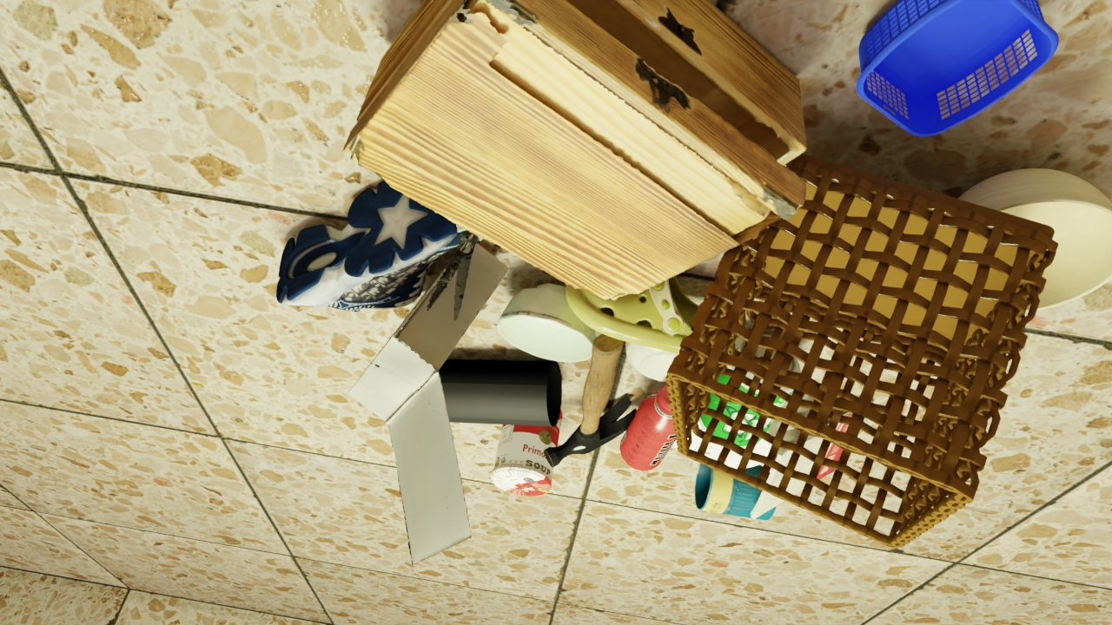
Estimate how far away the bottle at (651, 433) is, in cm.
102.3
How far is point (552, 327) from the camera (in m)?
0.890
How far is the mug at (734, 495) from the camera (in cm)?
121.7
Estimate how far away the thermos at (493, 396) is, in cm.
107.1
